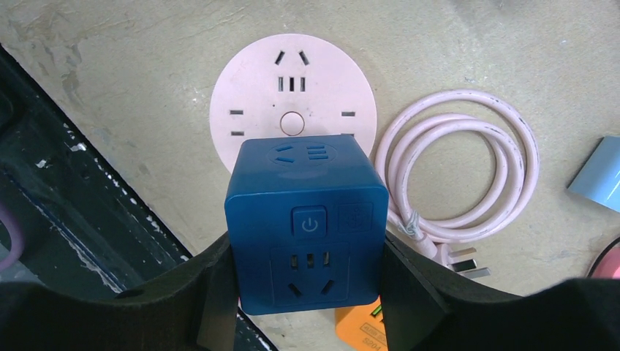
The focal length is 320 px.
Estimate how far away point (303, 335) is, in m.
0.27
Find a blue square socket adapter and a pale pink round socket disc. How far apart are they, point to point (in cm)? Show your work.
Blue square socket adapter: at (306, 204), depth ≈ 10.9 cm
Pale pink round socket disc: at (293, 91), depth ≈ 18.4 cm
Difference across the image ≈ 6.0 cm
Depth difference = 18.4 - 10.9 = 7.5 cm
Distance = √(difference across the image² + depth difference²) = √(6.0² + 7.5²) = 9.6 cm
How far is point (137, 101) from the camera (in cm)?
21.7
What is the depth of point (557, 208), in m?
0.23
